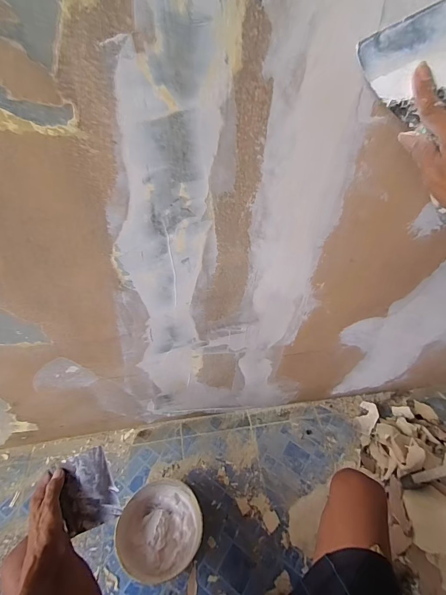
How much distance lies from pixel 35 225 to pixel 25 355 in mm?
304

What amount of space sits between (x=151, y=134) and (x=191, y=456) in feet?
2.687

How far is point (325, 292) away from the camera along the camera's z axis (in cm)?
60.2

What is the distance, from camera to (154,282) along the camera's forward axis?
509 millimetres

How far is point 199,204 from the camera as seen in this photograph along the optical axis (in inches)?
16.42

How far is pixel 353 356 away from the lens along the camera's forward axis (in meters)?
0.806

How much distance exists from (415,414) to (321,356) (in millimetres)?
467

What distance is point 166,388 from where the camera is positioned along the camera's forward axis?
0.786 meters

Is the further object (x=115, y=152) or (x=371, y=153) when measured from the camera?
(x=371, y=153)

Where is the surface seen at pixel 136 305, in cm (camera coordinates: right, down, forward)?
(-14.6, 1.3, 54.1)

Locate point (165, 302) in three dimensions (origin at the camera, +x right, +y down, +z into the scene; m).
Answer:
(-0.098, 0.009, 0.547)

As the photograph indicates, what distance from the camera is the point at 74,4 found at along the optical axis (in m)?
0.264

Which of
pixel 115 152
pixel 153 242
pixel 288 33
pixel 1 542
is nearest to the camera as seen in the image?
pixel 288 33

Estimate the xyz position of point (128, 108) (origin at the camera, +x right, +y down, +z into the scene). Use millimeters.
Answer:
(-95, -191, 326)

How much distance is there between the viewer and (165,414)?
90.9 cm

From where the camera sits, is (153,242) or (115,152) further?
(153,242)

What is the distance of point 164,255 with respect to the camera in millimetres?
473

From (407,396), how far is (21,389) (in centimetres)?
108.2

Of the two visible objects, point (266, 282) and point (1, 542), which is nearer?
point (266, 282)

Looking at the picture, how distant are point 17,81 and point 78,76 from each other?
0.180 feet

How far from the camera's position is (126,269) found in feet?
1.576

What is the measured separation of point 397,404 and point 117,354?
0.868m

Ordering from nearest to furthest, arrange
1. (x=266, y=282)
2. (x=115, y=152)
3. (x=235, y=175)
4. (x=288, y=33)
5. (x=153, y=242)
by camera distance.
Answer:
(x=288, y=33) → (x=115, y=152) → (x=235, y=175) → (x=153, y=242) → (x=266, y=282)
